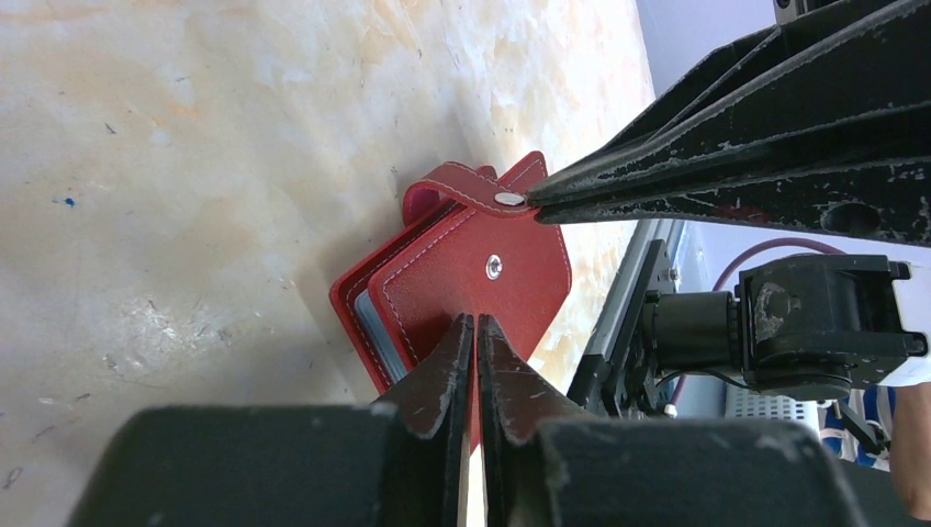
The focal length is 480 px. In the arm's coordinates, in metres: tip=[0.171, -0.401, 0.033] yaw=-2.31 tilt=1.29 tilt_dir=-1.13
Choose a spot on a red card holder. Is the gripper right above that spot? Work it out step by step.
Red card holder: pixel (432, 277)
Going straight down, the gripper lands at: (415, 328)
Offset right in the image ≈ -0.016 m (as if seen from straight overhead; perspective puts the point's pixel right of the landing spot)
Offset up in the image ≈ 0.013 m
Image right, in the arm's axes = (cos(yaw), sin(yaw)) = (cos(-2.31), sin(-2.31)) = (-0.674, -0.739)
Image up, in the arm's axes = (-sin(yaw), cos(yaw)) = (0.739, -0.674)
Move = offset right · image right + offset up · image up = -0.016 · (-0.674, -0.739) + 0.013 · (0.739, -0.674) = (0.020, 0.003) m
Goal = tip + move = (0.171, -0.401) + (0.020, 0.003) = (0.191, -0.398) m
Distance to move = √(0.020² + 0.003²) = 0.02022 m
Lined up (within 0.02 m)? 0.02022 ≥ 0.02, so no
